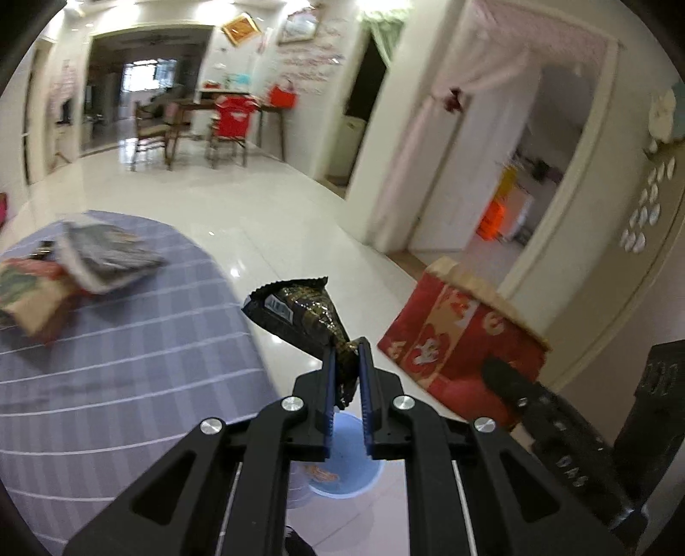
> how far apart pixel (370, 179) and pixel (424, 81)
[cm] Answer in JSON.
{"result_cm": 76}
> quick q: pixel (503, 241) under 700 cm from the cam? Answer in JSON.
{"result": true}
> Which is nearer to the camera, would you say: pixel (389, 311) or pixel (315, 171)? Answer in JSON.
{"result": "pixel (389, 311)"}
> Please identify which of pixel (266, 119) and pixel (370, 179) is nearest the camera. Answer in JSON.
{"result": "pixel (370, 179)"}
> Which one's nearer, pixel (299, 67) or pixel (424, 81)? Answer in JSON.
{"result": "pixel (424, 81)"}
